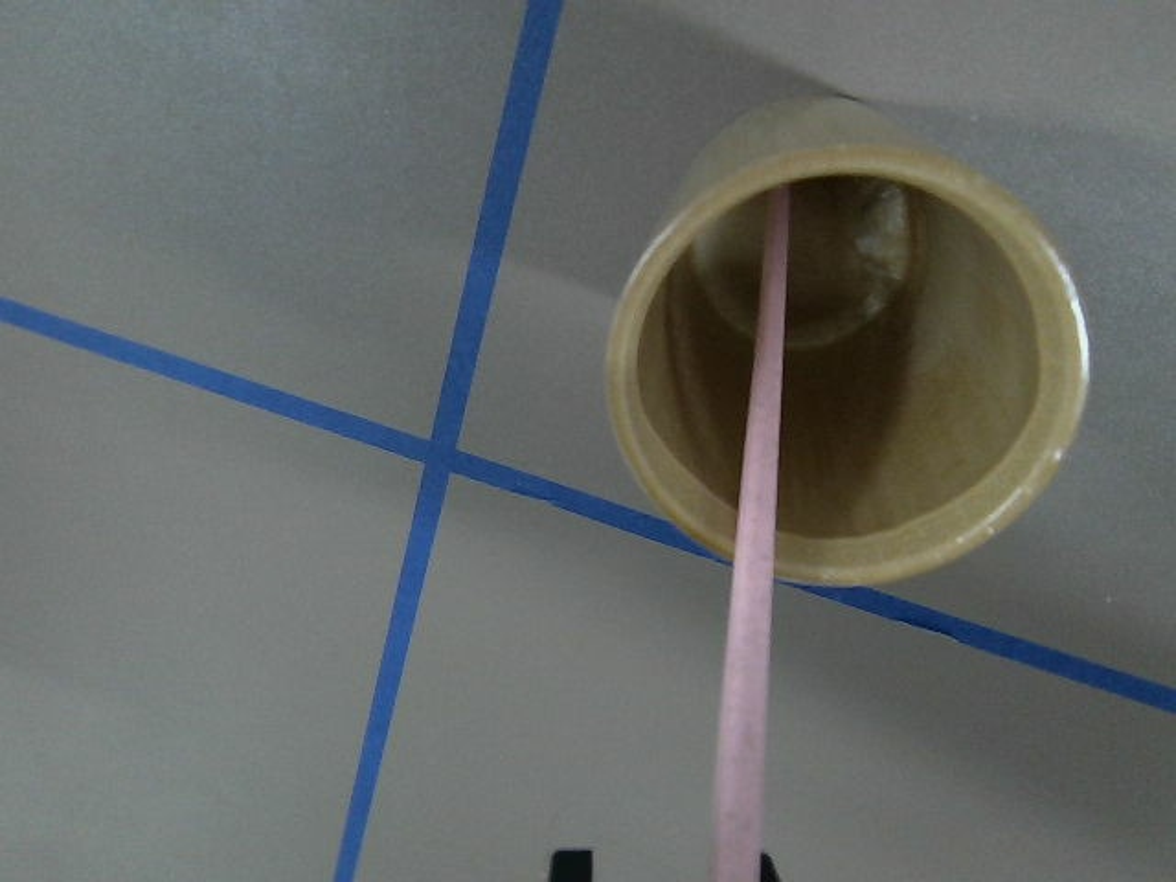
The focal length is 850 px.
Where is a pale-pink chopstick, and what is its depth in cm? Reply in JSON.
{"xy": [750, 550], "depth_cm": 14.5}
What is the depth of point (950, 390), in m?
0.187
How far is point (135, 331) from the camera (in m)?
0.309
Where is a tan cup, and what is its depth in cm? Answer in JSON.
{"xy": [848, 350], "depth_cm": 24.9}
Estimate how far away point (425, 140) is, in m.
0.264
